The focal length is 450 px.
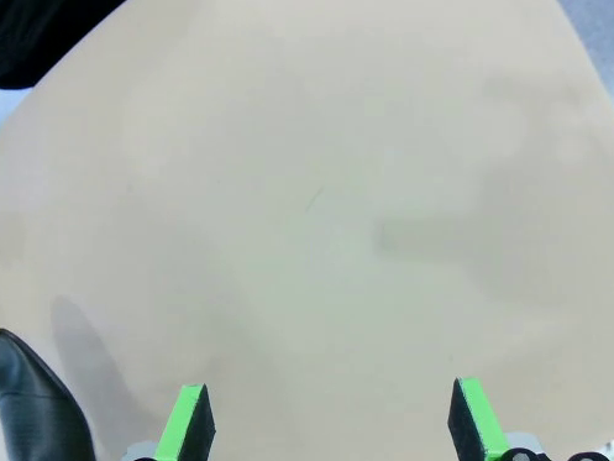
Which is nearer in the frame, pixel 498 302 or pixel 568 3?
pixel 498 302

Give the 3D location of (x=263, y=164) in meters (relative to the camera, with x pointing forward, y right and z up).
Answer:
(0.376, -0.037, 0.056)

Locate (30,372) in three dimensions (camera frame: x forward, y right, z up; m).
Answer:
(0.356, -0.267, -0.130)

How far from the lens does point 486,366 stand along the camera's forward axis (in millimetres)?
343

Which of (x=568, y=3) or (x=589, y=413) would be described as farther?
(x=568, y=3)

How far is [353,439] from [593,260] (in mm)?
264

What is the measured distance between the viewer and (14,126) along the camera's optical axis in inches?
17.75

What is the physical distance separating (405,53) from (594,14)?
111.7 cm

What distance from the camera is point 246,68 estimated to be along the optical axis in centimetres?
37.2

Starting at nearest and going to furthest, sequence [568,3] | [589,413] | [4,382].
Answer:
1. [589,413]
2. [4,382]
3. [568,3]

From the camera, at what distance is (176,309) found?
0.412m

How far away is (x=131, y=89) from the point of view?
1.323ft

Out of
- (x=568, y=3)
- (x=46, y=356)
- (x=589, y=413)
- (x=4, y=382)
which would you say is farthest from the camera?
(x=568, y=3)

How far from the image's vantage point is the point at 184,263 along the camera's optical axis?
404 millimetres

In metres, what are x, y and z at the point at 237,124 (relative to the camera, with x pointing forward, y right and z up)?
(0.379, -0.060, 0.092)

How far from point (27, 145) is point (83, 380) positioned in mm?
281

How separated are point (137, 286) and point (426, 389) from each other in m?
0.290

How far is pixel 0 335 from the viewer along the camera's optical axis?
36.2 centimetres

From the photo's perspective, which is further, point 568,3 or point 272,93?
point 568,3

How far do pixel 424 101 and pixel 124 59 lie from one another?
0.291 metres

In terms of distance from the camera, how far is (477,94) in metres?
0.326

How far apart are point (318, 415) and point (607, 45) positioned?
4.162 ft

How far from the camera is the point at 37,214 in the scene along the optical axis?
0.450 meters
